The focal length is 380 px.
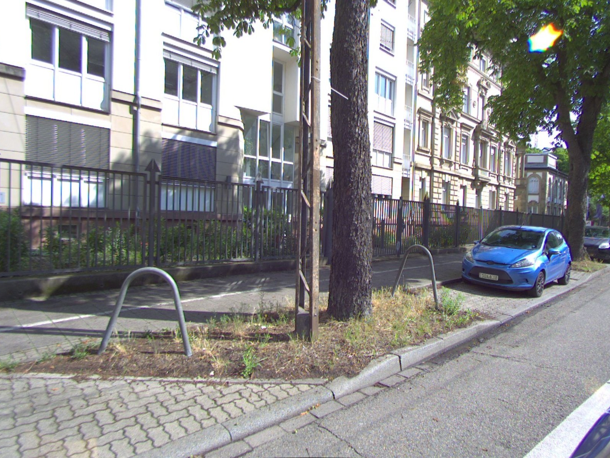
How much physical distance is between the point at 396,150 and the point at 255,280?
17259 millimetres

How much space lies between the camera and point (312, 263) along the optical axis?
4116mm

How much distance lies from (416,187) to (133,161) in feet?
58.3

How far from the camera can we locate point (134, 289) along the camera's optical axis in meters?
6.72

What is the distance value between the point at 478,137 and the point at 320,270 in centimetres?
3094

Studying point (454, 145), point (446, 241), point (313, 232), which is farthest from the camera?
point (454, 145)

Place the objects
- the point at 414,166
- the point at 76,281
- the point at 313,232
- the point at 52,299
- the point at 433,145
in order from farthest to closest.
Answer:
the point at 433,145 → the point at 414,166 → the point at 76,281 → the point at 52,299 → the point at 313,232

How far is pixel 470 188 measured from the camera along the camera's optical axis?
30.2 m

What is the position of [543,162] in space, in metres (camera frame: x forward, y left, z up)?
(45.08, -28.84, 7.80)

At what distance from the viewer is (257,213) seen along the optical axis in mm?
8953

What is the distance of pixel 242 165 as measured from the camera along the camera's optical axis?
52.4 feet

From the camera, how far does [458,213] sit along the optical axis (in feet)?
52.9

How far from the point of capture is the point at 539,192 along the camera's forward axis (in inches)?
1787

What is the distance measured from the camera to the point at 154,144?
13017 millimetres

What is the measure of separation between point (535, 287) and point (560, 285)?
7.32ft

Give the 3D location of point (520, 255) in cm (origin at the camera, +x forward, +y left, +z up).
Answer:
(806, -465, -54)

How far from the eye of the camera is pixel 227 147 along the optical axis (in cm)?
1493

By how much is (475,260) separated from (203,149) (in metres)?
10.3

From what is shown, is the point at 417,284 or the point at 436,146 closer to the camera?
the point at 417,284

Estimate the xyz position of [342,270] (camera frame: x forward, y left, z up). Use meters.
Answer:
(4.85, -0.48, -0.52)

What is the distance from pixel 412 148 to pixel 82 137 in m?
18.7

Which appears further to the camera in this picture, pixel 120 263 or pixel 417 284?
pixel 417 284

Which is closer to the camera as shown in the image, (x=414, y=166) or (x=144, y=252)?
(x=144, y=252)
